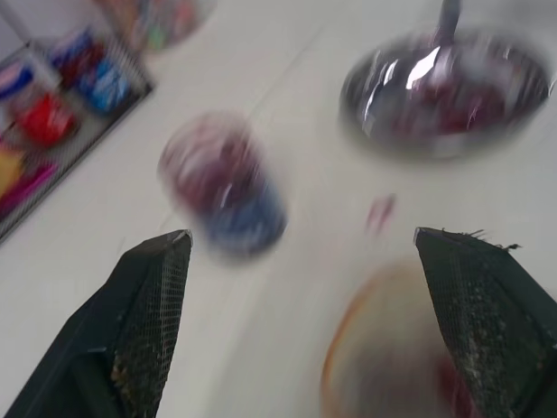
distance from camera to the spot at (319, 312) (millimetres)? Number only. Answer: 205
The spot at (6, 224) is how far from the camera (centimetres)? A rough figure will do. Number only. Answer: 35
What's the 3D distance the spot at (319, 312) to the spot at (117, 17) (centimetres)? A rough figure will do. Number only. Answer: 46
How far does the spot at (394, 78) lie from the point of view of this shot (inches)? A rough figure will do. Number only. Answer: 12
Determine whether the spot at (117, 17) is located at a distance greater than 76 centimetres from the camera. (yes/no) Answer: No.
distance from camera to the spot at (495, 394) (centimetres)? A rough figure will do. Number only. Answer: 7
